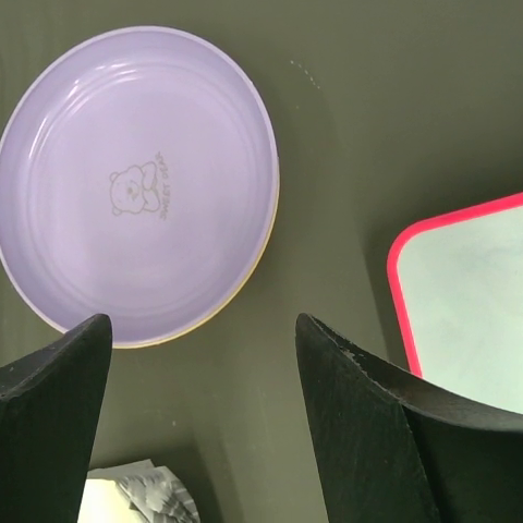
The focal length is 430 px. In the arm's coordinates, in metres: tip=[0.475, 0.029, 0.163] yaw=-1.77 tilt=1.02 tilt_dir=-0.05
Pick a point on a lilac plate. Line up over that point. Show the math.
Lilac plate: at (132, 186)
Where the gripper would land: (254, 321)
Error right in the picture ~ -0.083 m
Error up in the picture ~ 0.092 m
Picture right, in the arm's axes = (cos(yaw), sin(yaw)) = (cos(-1.77), sin(-1.77)) = (-0.198, -0.980)
Picture up, in the arm's axes = (-sin(yaw), cos(yaw)) = (0.980, -0.198)
Move = error right * picture right + error up * picture up = -0.083 * (-0.198, -0.980) + 0.092 * (0.980, -0.198) = (0.107, 0.063) m
Goal = tip + move = (0.475, 0.029) + (0.107, 0.063) = (0.582, 0.092) m
Distance to move = sqrt(0.107**2 + 0.063**2) = 0.124 m
Lined up before moving (within 0.02 m)? 0.124 >= 0.02, so no
